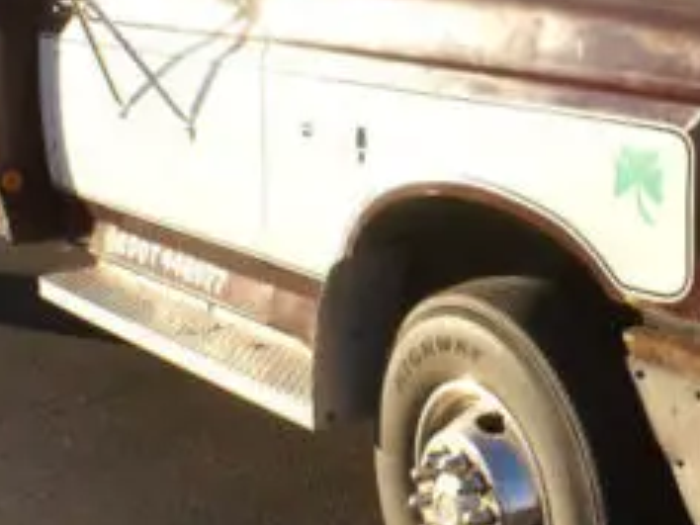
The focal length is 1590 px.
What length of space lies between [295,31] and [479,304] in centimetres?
95

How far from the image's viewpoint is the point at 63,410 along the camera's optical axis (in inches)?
213

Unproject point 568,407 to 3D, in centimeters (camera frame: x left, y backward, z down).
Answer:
(-41, -299, 27)

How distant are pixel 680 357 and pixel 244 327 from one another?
1.76m

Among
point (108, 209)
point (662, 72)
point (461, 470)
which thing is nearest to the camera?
point (662, 72)

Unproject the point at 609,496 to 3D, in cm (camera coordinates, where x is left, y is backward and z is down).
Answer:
(-48, -296, 44)

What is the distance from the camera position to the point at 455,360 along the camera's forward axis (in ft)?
10.8

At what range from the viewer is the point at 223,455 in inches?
194

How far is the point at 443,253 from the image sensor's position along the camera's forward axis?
12.1ft

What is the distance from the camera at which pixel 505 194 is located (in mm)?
3141

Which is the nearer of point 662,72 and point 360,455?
point 662,72

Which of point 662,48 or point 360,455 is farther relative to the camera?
point 360,455

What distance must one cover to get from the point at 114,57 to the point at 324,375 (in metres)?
1.32

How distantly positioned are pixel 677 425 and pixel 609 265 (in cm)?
34

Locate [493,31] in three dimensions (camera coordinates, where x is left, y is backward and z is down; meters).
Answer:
(-0.29, -3.15, -0.46)

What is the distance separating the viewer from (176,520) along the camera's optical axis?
4.45 metres

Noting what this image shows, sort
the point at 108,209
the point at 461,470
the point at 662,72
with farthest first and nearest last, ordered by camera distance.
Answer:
the point at 108,209 > the point at 461,470 > the point at 662,72

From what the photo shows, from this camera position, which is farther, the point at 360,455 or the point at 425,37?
the point at 360,455

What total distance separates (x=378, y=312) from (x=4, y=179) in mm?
1798

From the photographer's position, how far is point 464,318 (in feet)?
10.6

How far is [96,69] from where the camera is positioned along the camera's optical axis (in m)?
4.72

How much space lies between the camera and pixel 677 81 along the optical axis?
274cm

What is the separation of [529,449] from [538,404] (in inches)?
5.0
